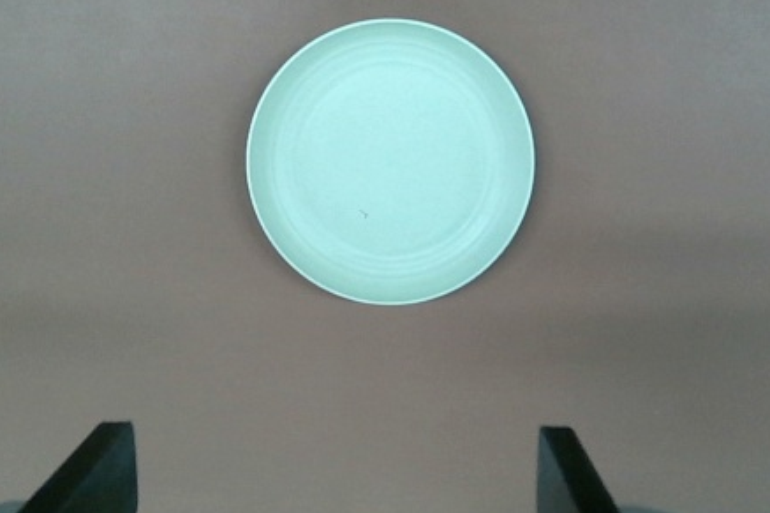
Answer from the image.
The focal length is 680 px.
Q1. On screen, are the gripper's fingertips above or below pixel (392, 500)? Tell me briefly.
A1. The gripper's fingertips appear above pixel (392, 500) in the 2D image.

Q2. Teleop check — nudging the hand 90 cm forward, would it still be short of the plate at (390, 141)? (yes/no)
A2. No.

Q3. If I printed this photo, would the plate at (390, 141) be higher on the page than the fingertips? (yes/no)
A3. Yes.

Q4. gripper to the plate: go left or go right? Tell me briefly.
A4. Right, judging by the image.

